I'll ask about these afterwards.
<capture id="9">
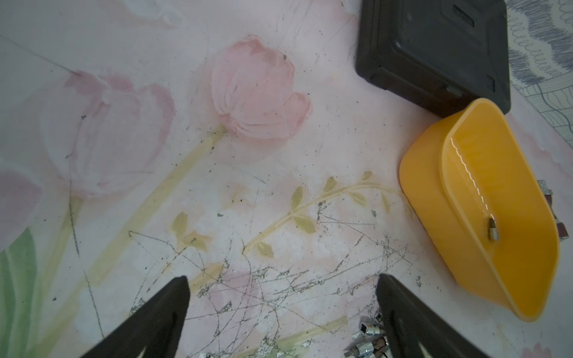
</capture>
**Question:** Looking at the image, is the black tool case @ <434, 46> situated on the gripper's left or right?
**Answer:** Right.

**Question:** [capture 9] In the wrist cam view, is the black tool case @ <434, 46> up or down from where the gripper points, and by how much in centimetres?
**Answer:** 11 cm up.

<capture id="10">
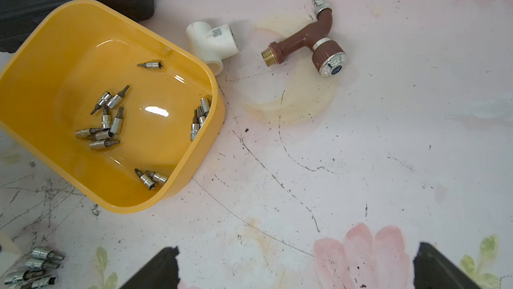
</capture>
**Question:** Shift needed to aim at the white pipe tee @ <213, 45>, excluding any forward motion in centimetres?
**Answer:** 10 cm left / 2 cm up.

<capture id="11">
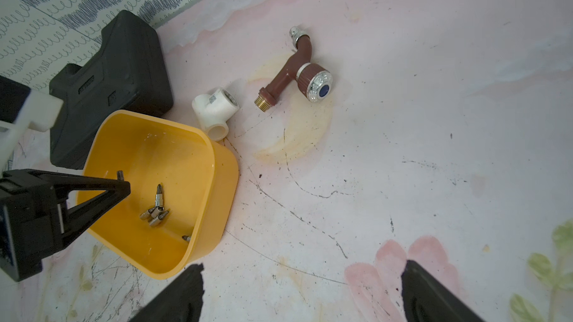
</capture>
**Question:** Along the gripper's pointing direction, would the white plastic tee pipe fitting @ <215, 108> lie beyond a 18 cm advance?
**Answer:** Yep.

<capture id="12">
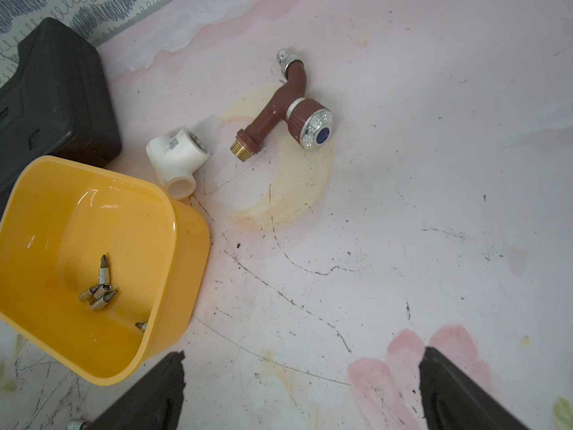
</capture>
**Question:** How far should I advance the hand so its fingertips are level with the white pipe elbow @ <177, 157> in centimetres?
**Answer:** 19 cm.

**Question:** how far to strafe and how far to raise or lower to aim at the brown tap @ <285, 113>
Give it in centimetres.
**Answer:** 1 cm left / 7 cm up.

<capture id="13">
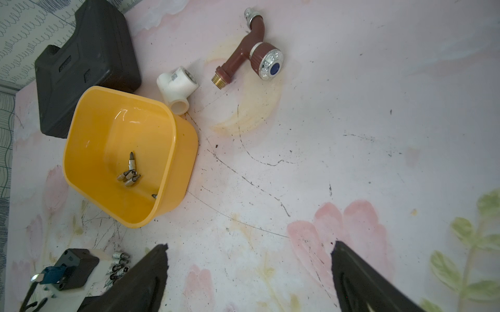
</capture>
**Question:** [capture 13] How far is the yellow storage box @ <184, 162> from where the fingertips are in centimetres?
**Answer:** 18 cm.

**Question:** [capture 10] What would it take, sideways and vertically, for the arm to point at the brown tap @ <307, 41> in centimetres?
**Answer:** 2 cm right / 2 cm up.

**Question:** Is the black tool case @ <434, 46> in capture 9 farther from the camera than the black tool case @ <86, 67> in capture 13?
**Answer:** Nope.

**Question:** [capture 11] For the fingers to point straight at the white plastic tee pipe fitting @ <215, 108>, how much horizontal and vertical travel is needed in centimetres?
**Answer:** 12 cm left / 1 cm up.

